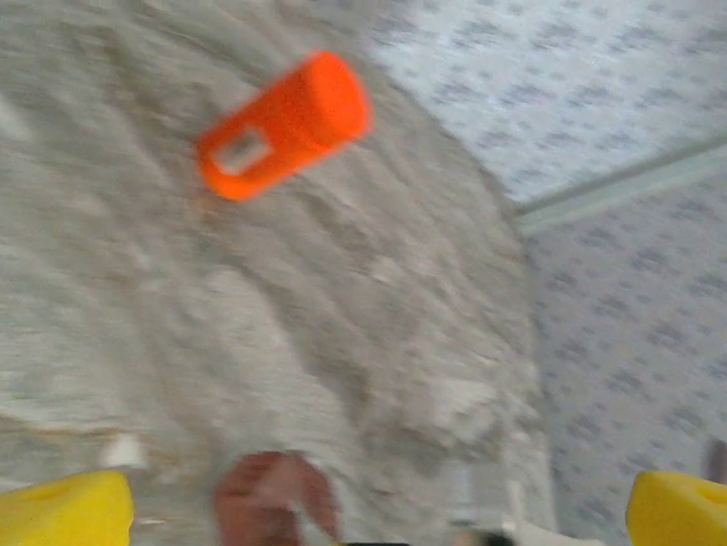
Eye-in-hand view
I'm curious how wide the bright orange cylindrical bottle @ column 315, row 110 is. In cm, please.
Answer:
Roughly 4.7 centimetres.
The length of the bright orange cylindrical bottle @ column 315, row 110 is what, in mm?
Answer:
Roughly 116 millimetres.
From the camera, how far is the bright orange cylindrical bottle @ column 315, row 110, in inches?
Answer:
Roughly 10.8 inches.
